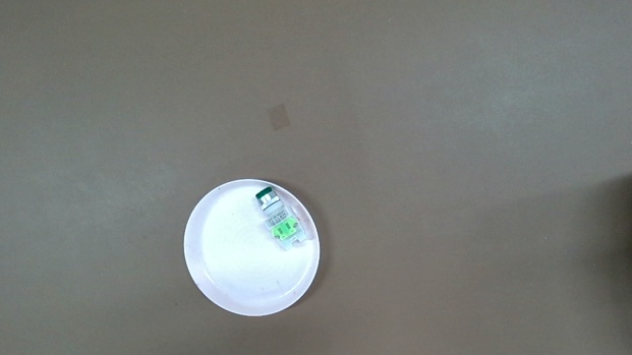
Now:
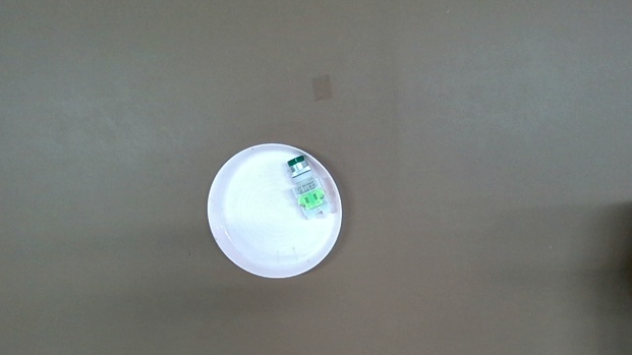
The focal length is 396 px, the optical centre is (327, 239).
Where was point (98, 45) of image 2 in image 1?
[61, 115]
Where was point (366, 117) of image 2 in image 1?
[328, 137]
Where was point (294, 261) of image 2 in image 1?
[281, 295]
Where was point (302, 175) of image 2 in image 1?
[272, 206]
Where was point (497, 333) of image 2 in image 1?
[507, 339]
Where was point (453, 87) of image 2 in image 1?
[409, 93]
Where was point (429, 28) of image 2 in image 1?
[374, 40]
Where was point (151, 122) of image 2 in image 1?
[120, 179]
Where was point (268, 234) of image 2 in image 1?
[250, 271]
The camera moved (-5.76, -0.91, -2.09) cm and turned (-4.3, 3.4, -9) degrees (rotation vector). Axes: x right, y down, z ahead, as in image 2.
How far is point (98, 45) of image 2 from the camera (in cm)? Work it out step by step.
Same point in image 1: (61, 115)
Lens distortion: small
With the camera's turn undone = (61, 115) rotated by (4.3, -3.4, 9) degrees = (43, 30)
Parallax in x = 43 − 98 = -55 px
Pixels from centre = 43 − 327 = -284 px
Depth = (focal length × move right − pixels from centre × move ahead) / parallax = (396 × (-5.76) − (-284) × (-2.09)) / (-55) = (-2280.96 − 593.56) / (-55) = -2874.52 / (-55) = 52.3 cm
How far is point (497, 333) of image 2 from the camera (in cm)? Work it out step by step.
Same point in image 1: (507, 339)
Lens distortion: small
With the camera's turn undone = (507, 339) rotated by (4.3, -3.4, 9) degrees = (462, 330)
Parallax in x = 462 − 497 = -35 px
Pixels from centre = 462 − 327 = 135 px
Depth = (focal length × move right − pixels from centre × move ahead) / parallax = (396 × (-5.76) − 135 × (-2.09)) / (-35) = (-2280.96 − (-282.15)) / (-35) = -1998.81 / (-35) = 57.1 cm
